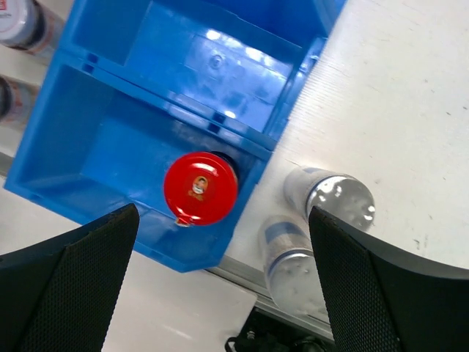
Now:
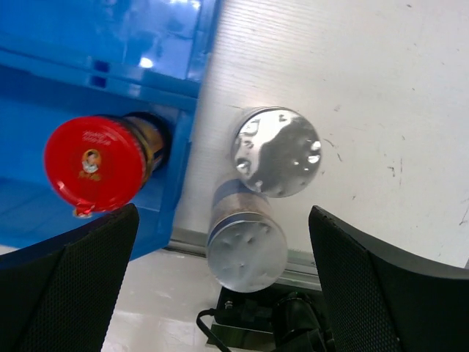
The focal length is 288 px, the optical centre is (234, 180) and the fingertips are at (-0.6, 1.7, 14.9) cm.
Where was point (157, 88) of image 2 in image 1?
[252, 140]
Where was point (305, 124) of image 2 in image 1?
[366, 192]
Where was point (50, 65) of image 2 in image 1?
[183, 110]
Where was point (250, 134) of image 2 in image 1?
[325, 190]
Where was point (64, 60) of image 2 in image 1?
[194, 109]
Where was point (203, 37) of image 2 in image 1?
[287, 108]
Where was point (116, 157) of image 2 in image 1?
[220, 186]
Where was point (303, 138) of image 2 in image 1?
[362, 201]
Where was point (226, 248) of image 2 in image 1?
[288, 274]
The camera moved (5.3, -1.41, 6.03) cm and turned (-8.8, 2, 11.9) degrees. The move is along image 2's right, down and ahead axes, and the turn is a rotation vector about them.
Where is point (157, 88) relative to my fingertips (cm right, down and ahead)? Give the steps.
In image 1: (252, 140)
Lens distortion: small
With the camera's turn undone = (252, 140) rotated by (8.8, -2, -11.9) degrees = (229, 92)
Parallax in x = 229 - 157 = 72 px
Pixels from centre = 229 - 234 = -5 px
Depth = (focal length × move right - pixels from centre × move ahead) / parallax = (288 × 5.3 - (-5) × 6.03) / 72 = (1526.4 - (-30.15)) / 72 = 1556.55 / 72 = 21.6 cm
Right of the camera = (x - centre x) × depth / focal length = (157 - 234) × 21.6 / 288 = -5.8 cm
Down from the camera = (y - centre y) × depth / focal length = (88 - 180) × 21.6 / 288 = -6.9 cm
From the fingertips = (right, down, depth) - fingertips = (-5.8, -6.9, 21.6) - (-0.6, 1.7, 14.9) = (-5.2, -8.6, 6.7) cm
Would the fingertips close on that exact spot? no
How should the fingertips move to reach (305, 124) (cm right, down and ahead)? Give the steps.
In image 1: (366, 192)
Lens distortion: small
With the camera's turn undone = (366, 192) rotated by (8.8, -2, -11.9) degrees = (351, 122)
Parallax in x = 351 - 305 = 46 px
Pixels from centre = 351 - 234 = 117 px
Depth = (focal length × move right - pixels from centre × move ahead) / parallax = (288 × 5.3 - 117 × 6.03) / 46 = (1526.4 - 705.51) / 46 = 820.89 / 46 = 17.8 cm
Right of the camera = (x - centre x) × depth / focal length = (305 - 234) × 17.8 / 288 = 4.4 cm
Down from the camera = (y - centre y) × depth / focal length = (124 - 180) × 17.8 / 288 = -3.5 cm
From the fingertips = (right, down, depth) - fingertips = (4.4, -3.5, 17.8) - (-0.6, 1.7, 14.9) = (5.0, -5.2, 2.9) cm
Would the fingertips close on that exact spot? no
